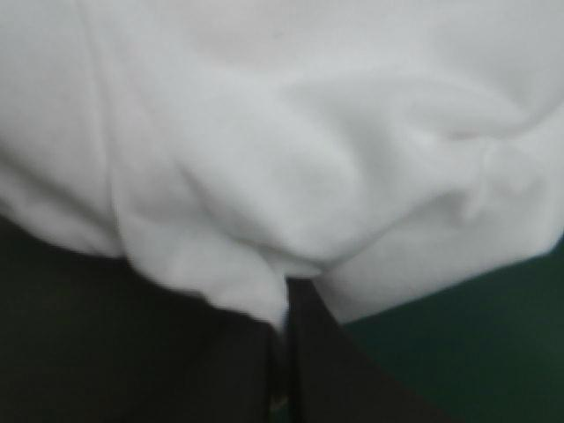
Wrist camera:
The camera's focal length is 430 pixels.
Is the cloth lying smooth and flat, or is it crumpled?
Crumpled
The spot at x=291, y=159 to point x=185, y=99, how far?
approximately 2.9 cm
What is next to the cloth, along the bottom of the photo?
A dark, partly green area
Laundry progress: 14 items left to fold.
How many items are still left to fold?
14 items
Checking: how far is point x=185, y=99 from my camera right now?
approximately 10.0 cm
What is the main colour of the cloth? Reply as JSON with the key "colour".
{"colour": "white"}
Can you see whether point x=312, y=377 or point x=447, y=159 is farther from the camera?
point x=447, y=159
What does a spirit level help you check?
It helps you check whether a surface is level or upright.
